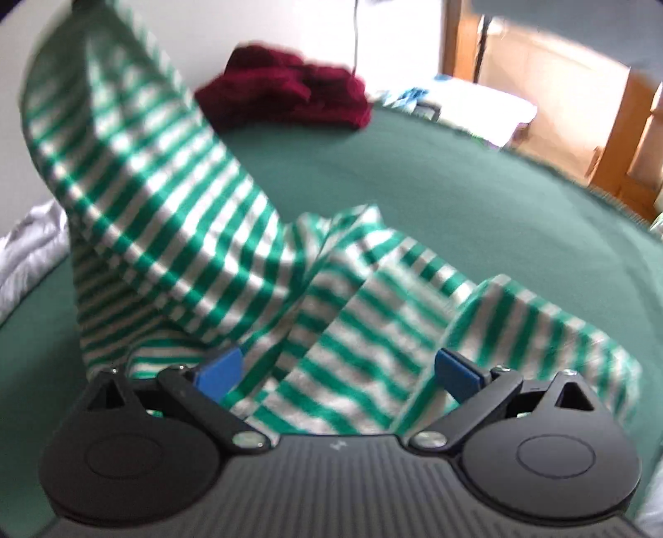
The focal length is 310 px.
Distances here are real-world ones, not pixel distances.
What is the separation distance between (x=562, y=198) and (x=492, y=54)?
2275mm

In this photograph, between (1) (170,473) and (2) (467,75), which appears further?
(2) (467,75)

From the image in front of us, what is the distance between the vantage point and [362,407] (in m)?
0.156

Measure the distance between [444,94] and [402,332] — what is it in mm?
1010

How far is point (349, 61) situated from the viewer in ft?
2.313

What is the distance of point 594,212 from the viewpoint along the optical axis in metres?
0.286

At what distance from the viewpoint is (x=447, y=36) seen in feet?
3.159

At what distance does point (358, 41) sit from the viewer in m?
0.682

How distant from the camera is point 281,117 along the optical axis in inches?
16.09

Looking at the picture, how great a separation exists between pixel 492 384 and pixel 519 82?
8.393 feet

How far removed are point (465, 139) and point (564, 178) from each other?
155 mm

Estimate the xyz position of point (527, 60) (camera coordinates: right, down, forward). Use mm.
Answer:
(1358, -1584, 1534)

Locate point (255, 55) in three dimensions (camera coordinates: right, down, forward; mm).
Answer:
(-148, -379, 413)

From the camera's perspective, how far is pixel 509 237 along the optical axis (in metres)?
0.259

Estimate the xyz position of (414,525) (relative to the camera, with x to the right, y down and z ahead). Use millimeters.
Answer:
(12, 42, 38)

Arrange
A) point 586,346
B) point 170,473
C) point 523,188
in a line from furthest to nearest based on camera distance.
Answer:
point 523,188 → point 586,346 → point 170,473

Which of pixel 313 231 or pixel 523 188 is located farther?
pixel 523 188

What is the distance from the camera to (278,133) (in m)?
0.405

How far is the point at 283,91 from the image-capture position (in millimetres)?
397

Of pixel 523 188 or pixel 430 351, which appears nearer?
pixel 430 351

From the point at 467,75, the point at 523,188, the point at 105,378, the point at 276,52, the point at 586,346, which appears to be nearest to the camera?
the point at 105,378
